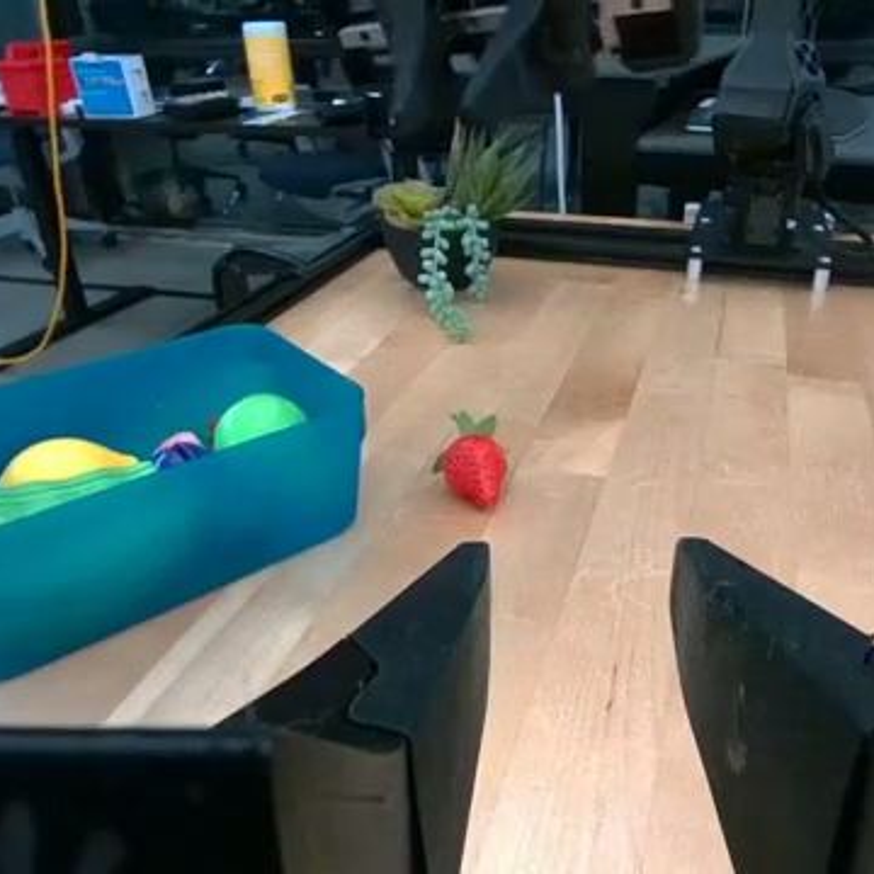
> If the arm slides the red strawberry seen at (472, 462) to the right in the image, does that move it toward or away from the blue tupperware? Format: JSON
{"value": "away from"}
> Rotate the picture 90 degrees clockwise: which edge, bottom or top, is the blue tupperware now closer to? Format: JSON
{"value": "top"}
